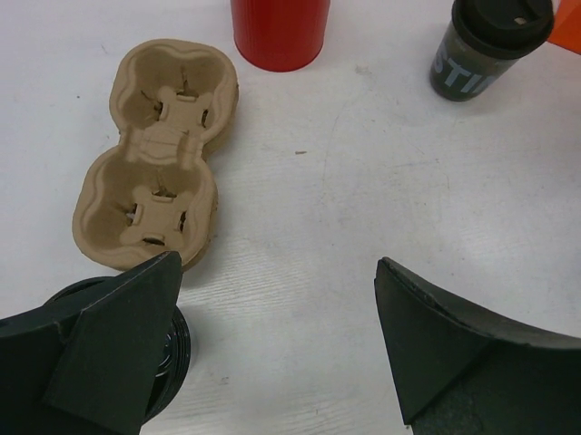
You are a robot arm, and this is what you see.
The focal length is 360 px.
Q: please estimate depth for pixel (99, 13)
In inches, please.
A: approx. 16.4in
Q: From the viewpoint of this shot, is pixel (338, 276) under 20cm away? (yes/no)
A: no
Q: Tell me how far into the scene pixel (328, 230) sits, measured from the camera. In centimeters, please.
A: approx. 35.1cm
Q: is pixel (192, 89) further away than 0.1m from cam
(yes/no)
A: yes
